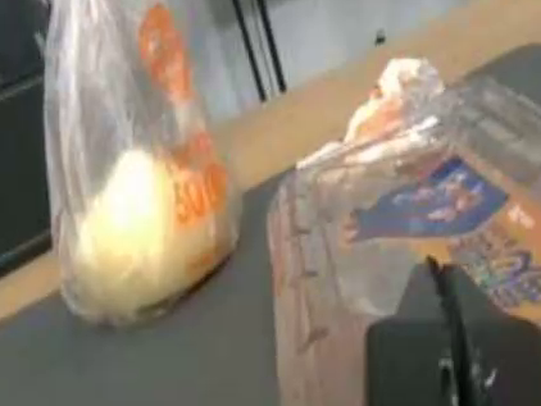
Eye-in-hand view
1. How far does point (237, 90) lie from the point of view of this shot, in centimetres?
295.7 centimetres
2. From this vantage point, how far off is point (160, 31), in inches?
12.5 inches
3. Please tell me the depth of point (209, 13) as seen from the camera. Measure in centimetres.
287.6 centimetres
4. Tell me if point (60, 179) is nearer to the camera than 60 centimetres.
yes
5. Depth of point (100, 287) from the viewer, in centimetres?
29.9 centimetres
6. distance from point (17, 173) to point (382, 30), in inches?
112.4 inches
